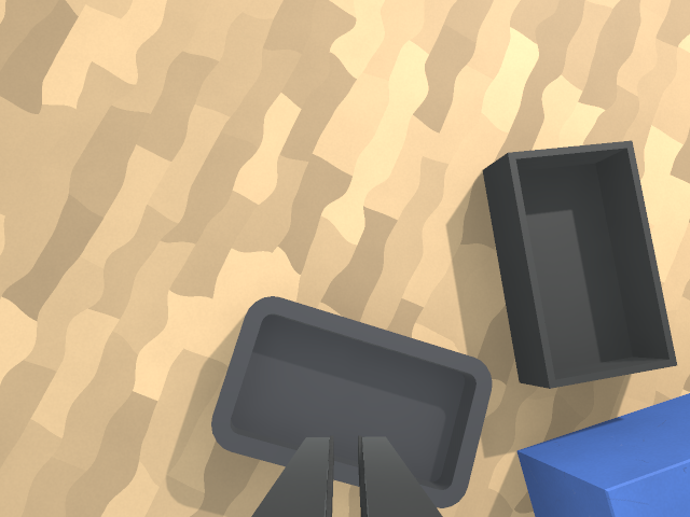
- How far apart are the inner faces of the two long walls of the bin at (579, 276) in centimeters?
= 4
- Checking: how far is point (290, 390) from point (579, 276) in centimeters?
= 11
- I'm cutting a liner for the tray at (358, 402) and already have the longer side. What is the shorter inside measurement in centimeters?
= 4
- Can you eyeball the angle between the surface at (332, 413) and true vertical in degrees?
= 90
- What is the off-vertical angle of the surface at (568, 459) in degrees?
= 0
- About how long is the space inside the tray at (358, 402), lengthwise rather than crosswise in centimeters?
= 7
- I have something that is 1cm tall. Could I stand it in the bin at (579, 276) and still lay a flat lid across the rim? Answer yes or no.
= yes
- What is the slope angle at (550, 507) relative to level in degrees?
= 90
